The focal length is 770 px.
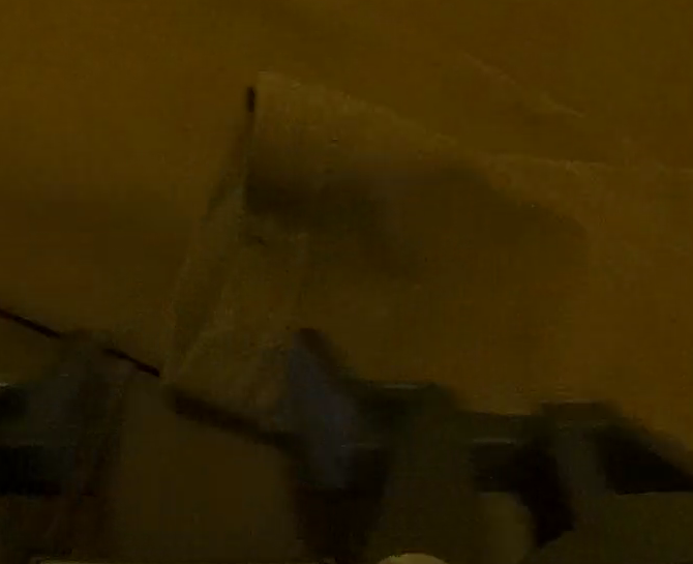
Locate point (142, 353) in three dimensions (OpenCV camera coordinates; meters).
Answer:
(-0.044, 0.016, 0.165)

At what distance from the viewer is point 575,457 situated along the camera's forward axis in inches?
3.23

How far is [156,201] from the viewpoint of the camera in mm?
177

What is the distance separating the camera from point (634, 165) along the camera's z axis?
8.09 inches

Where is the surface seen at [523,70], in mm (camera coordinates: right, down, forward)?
(52, -58, 211)

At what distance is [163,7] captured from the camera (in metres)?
0.215

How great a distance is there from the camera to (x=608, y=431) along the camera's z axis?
8.9 centimetres

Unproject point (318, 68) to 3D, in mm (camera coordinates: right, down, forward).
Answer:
(-7, -59, 209)

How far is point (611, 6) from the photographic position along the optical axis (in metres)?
0.220

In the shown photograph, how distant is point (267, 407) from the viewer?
16.0cm

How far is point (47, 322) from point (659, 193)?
0.163 metres

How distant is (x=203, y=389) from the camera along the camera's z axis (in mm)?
159

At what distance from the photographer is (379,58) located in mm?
211
